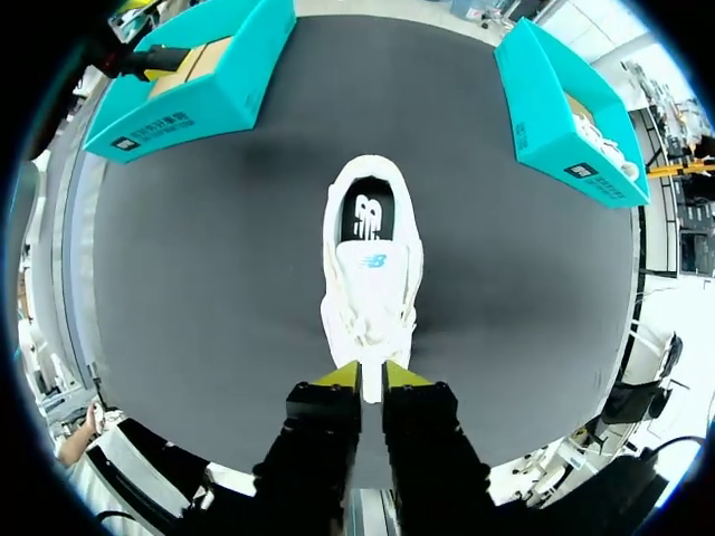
[INFO] length of the tongue: 89 millimetres
[INFO] the tongue physical width: 52 millimetres
[INFO] the shoebox seen at (554, 150) depth: 232 millimetres
[INFO] proximity winner the dark insole vs the tongue: the tongue
